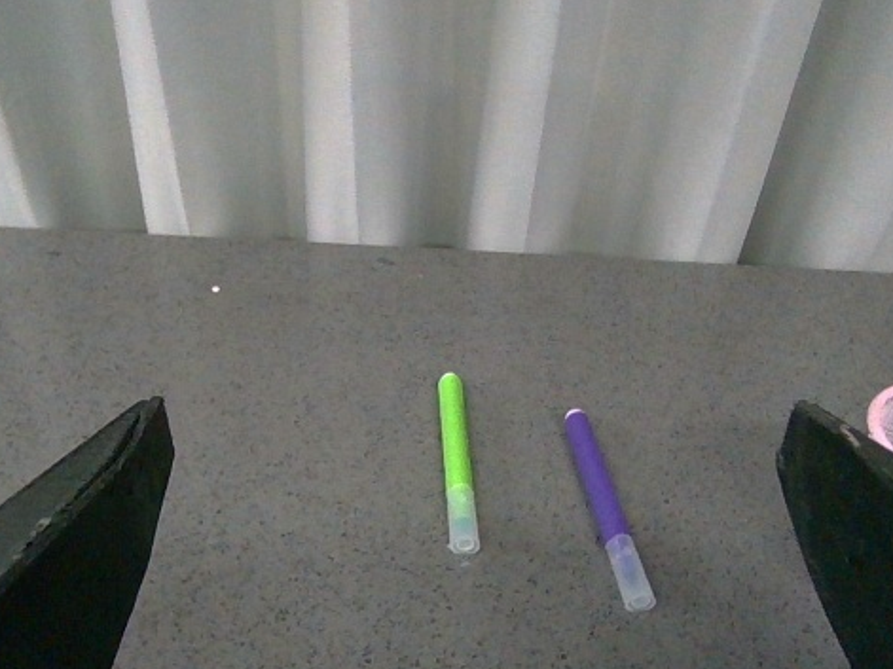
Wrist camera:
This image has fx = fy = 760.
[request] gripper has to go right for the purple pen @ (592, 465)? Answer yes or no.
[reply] yes
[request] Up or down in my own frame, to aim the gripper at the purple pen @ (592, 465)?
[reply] down
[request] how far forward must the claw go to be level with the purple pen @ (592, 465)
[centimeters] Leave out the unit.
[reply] 25.2
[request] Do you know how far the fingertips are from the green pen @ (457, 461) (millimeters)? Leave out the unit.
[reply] 356
